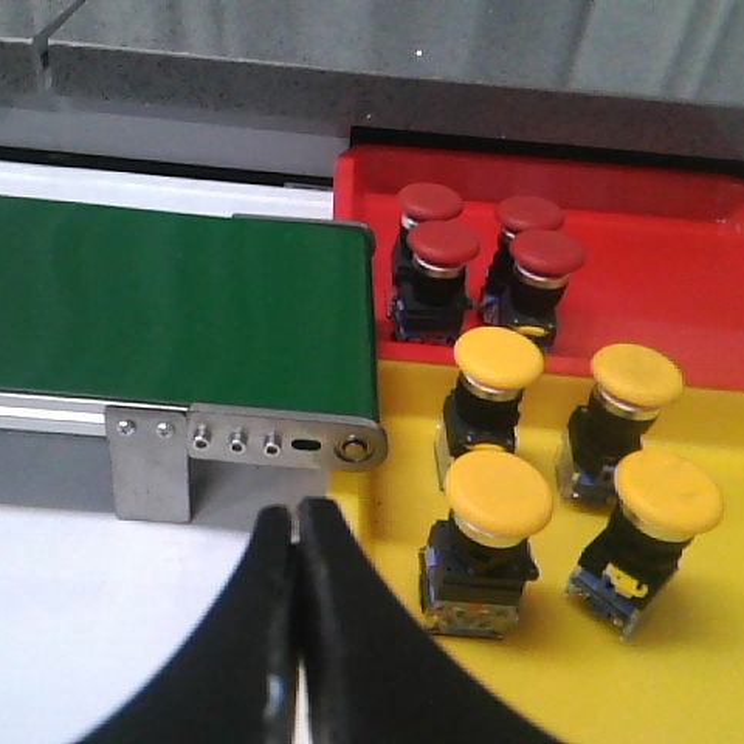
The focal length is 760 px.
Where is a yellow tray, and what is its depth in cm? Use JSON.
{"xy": [704, 667], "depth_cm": 30.5}
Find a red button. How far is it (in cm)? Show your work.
Position in the image: (425, 202)
Endpoints: (400, 202), (462, 202)
Size in the image = 462 - 400 = 62 px
Real size ≈ 3.5 cm
Distance from the camera = focal length * real size / size in the image = 760 * 3.5 / 62 = 42.9 cm
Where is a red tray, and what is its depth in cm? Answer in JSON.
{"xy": [687, 275], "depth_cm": 52.9}
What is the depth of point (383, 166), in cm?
58.1
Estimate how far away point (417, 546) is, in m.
0.341
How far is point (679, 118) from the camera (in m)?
0.529
